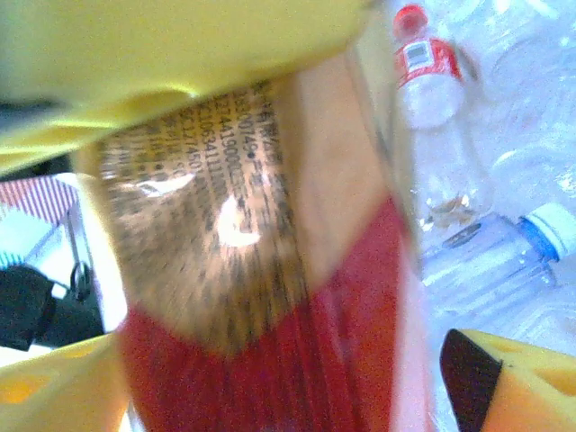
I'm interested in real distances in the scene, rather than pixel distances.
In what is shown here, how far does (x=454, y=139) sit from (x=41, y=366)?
298 millimetres

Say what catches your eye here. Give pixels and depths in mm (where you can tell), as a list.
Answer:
- blue-capped bottle (504, 247)
- red-capped bottle (427, 80): 281 mm
- labelled bottle (261, 270)

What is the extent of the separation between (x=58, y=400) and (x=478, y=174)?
0.268m

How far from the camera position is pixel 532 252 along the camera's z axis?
0.211m

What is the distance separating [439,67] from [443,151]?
6.7 cm

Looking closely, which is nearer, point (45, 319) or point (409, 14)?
point (409, 14)

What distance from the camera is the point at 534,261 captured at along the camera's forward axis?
212mm

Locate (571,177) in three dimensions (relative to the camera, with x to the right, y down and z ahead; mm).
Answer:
(176, -24, 213)

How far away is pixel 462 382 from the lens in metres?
0.090

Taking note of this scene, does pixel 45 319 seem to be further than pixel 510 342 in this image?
Yes

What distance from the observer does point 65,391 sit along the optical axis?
0.233 feet

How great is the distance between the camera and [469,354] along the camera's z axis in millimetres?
85

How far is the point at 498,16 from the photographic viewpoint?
0.288 m

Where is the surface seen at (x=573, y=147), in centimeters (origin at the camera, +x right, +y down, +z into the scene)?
(18.0, -4.3, 21.7)

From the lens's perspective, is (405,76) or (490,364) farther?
(405,76)

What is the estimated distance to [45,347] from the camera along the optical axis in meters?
0.405

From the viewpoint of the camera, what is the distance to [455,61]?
292 mm

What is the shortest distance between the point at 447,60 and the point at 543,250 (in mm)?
168
